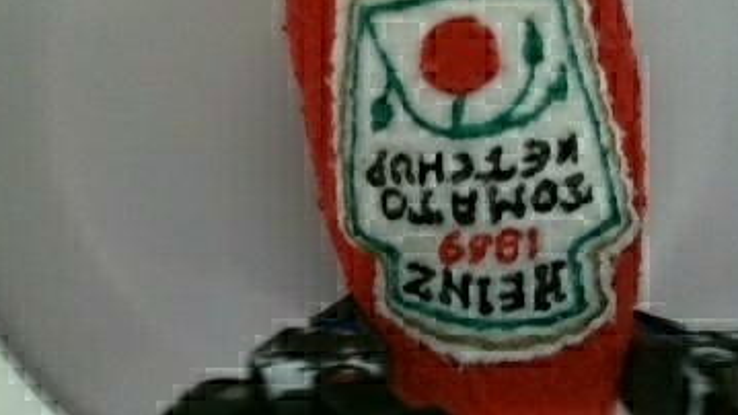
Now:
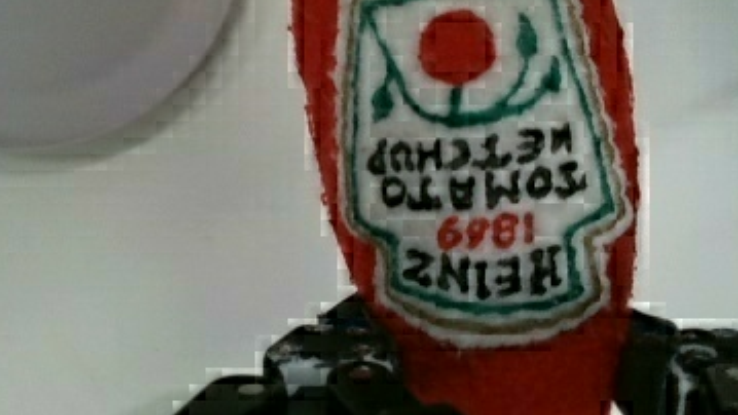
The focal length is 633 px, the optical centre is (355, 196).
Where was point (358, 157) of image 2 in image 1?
moved
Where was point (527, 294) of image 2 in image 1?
moved
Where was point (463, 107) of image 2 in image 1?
moved
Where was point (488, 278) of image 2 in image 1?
moved
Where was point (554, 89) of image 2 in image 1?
moved
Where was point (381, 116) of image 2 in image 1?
moved
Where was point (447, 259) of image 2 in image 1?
moved
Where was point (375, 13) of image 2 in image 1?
moved
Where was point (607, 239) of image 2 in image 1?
moved
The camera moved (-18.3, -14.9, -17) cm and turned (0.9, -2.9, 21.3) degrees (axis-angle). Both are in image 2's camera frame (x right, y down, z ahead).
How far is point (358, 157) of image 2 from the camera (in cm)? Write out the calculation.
Same point in image 1: it moved, so can't triangulate
Estimated depth ≈ 13.7 cm
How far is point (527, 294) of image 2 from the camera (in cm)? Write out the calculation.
Same point in image 1: it moved, so can't triangulate
Estimated depth ≈ 13.9 cm
